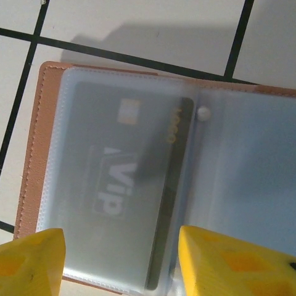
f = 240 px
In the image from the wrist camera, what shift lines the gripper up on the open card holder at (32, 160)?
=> Adjust 4 centimetres to the left and 1 centimetre up.
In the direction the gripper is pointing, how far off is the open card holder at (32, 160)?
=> It's 4 centimetres.
